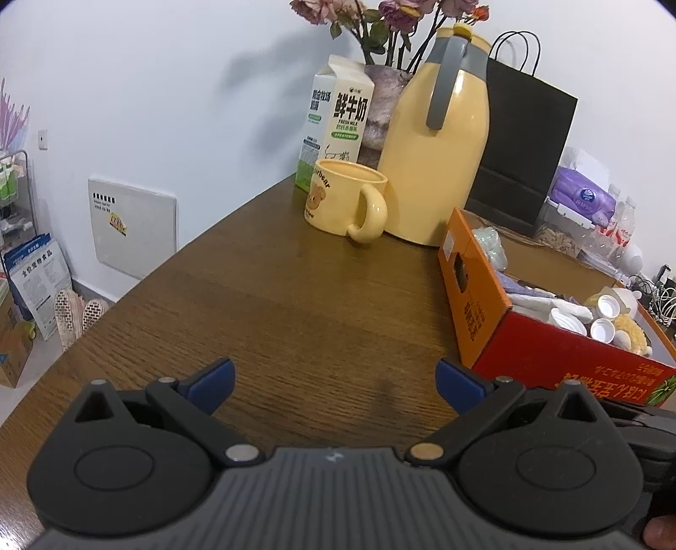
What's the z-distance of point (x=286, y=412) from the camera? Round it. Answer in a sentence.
Seen from the camera, point (x=286, y=412) lies at a depth of 0.17 metres.
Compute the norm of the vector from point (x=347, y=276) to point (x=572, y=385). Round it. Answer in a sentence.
The actual distance between point (x=347, y=276) and point (x=572, y=385) is close to 0.25 metres.
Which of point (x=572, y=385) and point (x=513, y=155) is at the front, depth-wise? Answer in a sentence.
Out of point (x=572, y=385) and point (x=513, y=155), closest to the camera is point (x=572, y=385).
